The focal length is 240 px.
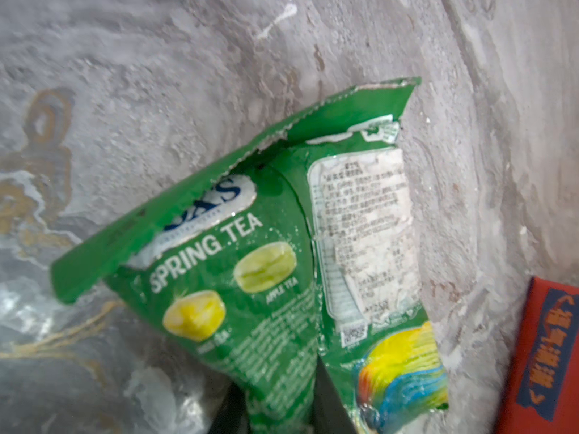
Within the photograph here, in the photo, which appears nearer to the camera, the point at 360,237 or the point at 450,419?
the point at 360,237

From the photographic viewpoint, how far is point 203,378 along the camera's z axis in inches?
3.85

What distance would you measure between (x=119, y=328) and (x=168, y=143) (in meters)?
0.066

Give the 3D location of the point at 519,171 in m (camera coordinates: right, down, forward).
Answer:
(0.207, -0.038, 0.229)

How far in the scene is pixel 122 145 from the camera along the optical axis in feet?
0.280

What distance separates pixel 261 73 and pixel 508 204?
23.7cm

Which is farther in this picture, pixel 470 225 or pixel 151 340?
pixel 470 225

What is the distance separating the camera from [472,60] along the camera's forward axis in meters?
0.191

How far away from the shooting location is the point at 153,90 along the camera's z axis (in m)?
0.090

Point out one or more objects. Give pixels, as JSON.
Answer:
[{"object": "green packet", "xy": [240, 300]}]

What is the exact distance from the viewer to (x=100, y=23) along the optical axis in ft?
0.272

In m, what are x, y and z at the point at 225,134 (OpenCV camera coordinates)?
(-0.027, -0.032, 0.103)

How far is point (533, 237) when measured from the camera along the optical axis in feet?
0.803

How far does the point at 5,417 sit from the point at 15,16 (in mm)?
116

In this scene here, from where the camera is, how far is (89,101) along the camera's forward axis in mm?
81

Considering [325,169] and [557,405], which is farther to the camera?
[557,405]

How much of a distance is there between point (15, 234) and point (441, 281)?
0.220 m

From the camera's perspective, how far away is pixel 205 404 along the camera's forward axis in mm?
98
